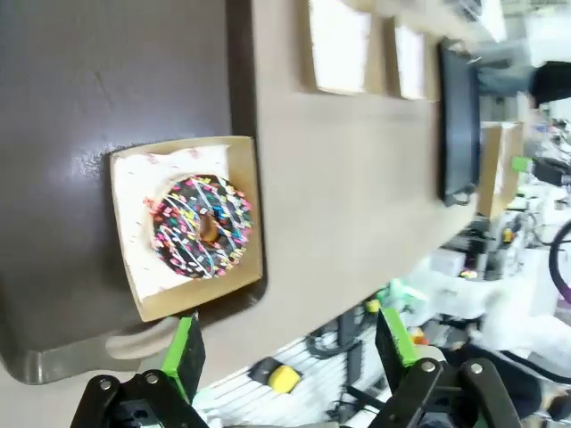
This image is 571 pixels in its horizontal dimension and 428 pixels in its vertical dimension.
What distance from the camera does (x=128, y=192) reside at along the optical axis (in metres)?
0.24

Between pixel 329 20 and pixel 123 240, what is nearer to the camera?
pixel 123 240

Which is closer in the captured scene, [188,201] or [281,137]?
[188,201]

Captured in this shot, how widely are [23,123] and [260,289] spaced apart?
282mm

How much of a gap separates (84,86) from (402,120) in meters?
0.48

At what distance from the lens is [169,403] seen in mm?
86

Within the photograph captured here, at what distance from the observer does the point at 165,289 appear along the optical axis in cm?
28.4

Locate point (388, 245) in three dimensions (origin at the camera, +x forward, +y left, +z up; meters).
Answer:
(0.551, -0.183, -0.048)

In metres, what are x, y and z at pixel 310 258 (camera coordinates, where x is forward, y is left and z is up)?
(0.425, -0.034, -0.053)

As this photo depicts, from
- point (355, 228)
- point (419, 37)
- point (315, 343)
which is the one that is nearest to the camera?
point (355, 228)

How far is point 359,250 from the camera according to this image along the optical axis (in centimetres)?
49.6

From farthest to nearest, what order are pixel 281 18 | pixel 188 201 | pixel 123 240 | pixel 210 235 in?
pixel 281 18, pixel 210 235, pixel 188 201, pixel 123 240

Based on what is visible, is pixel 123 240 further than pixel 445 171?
No

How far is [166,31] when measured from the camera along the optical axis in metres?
0.25

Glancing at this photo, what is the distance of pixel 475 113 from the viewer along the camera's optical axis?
0.76m

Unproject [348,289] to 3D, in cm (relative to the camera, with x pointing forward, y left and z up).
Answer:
(49.6, -10.0, -11.2)

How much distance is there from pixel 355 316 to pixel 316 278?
1.300 ft

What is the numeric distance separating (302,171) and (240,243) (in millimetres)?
139

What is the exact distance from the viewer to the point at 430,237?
670 mm

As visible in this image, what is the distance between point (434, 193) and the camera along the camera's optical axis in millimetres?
648

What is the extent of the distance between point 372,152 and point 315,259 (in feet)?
0.61

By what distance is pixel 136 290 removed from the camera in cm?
24.5

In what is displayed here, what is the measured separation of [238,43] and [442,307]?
87.1cm
